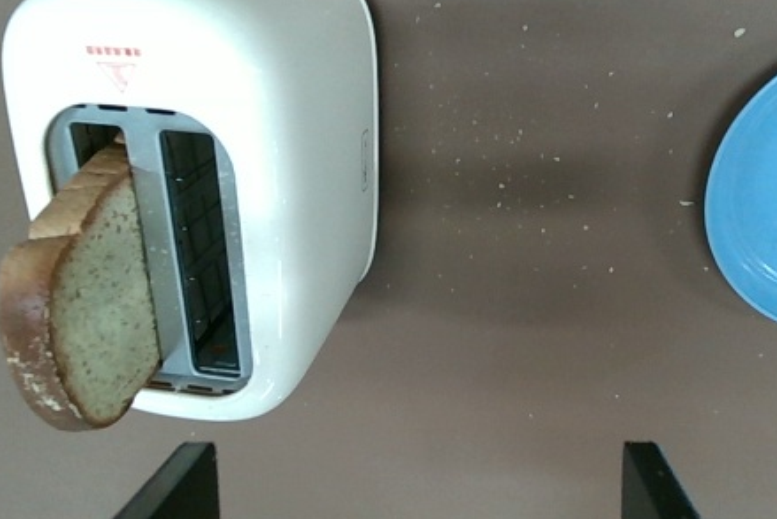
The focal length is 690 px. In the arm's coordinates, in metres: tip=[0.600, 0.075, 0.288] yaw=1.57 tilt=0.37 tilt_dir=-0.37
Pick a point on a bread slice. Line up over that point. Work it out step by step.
Bread slice: pixel (76, 323)
Spot straight below the gripper: (513, 98)
Gap right in the image: about -0.156 m
Gap up in the image: about -0.030 m
Image right, in the arm's axes = (cos(yaw), sin(yaw)) = (cos(1.57), sin(1.57)) = (0.001, 1.000)
Image up, in the arm's axes = (-sin(yaw), cos(yaw)) = (-1.000, 0.001)
Move = gap right * image right + gap up * image up = -0.156 * (0.001, 1.000) + (-0.030) * (-1.000, 0.001) = (0.030, -0.156) m
Target = tip + move = (0.600, 0.075) + (0.030, -0.156) = (0.630, -0.081) m
Length of the move = sqrt(0.030^2 + (-0.156)^2) = 0.159 m
Lined up already (within 0.02 m)? 0.159 >= 0.02, so no
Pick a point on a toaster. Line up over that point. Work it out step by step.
Toaster: pixel (225, 57)
Spot straight below the gripper: (513, 98)
Gap right in the image: about -0.104 m
Gap up in the image: about 0.063 m
Image right, in the arm's axes = (cos(yaw), sin(yaw)) = (cos(1.57), sin(1.57)) = (0.001, 1.000)
Image up, in the arm's axes = (-sin(yaw), cos(yaw)) = (-1.000, 0.001)
Move = gap right * image right + gap up * image up = -0.104 * (0.001, 1.000) + 0.063 * (-1.000, 0.001) = (-0.063, -0.104) m
Target = tip + move = (0.600, 0.075) + (-0.063, -0.104) = (0.537, -0.029) m
Length of the move = sqrt((-0.063)^2 + (-0.104)^2) = 0.122 m
Lined up already (within 0.02 m)? 0.122 >= 0.02, so no
